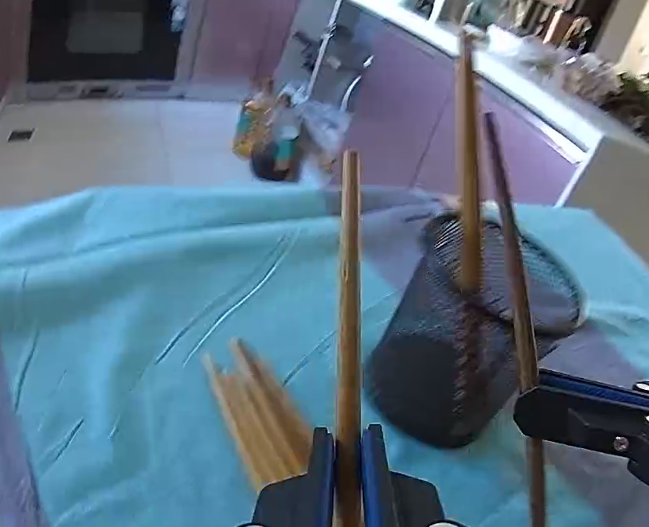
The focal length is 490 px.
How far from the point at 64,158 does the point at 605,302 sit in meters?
1.841

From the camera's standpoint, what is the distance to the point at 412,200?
16.09 inches

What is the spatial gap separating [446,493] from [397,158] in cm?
117.4

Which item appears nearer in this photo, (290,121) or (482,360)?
(482,360)

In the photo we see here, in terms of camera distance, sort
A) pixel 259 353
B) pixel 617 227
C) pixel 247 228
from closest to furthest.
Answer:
1. pixel 259 353
2. pixel 247 228
3. pixel 617 227

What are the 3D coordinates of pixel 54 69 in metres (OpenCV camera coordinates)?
(-1.261, -0.941, 1.925)

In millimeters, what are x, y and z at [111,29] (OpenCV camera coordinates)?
(-976, -1098, 1928)

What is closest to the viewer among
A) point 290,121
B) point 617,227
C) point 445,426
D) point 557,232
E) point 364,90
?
point 445,426

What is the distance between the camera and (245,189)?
0.345m

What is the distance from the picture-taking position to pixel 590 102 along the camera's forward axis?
0.953m

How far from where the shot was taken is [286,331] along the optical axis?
0.262m

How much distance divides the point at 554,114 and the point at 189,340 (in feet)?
2.612

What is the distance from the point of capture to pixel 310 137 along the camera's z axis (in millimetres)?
1805

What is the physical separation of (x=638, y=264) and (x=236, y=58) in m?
2.208

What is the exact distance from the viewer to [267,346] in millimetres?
250

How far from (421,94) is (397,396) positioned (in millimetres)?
1102

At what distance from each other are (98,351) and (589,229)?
1.742ft

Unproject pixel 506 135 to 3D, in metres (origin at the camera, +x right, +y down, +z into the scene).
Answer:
(0.361, -0.264, 0.916)

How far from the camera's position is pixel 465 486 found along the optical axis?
0.212 m

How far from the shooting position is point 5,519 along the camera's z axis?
13.9 cm

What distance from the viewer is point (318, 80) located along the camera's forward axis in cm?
175.9

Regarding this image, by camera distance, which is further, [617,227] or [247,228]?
[617,227]

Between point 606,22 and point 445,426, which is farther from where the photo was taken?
point 606,22
